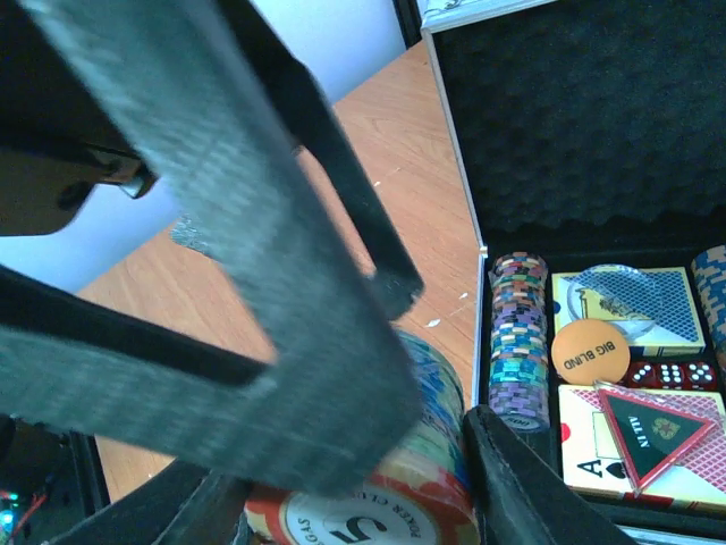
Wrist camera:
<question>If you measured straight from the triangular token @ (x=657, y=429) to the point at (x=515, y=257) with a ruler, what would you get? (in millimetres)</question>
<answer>Approximately 150 millimetres.</answer>
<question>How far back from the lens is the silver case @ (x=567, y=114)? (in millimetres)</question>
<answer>The silver case @ (x=567, y=114) sits about 266 millimetres away.</answer>
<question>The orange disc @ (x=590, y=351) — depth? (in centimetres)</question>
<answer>Roughly 30.2 centimetres.</answer>
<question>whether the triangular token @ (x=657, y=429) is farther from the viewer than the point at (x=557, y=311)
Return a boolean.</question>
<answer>false</answer>
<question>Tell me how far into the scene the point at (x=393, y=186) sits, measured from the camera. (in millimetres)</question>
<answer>Approximately 535 millimetres.</answer>
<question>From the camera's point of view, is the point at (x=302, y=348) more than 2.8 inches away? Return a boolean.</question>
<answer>false</answer>
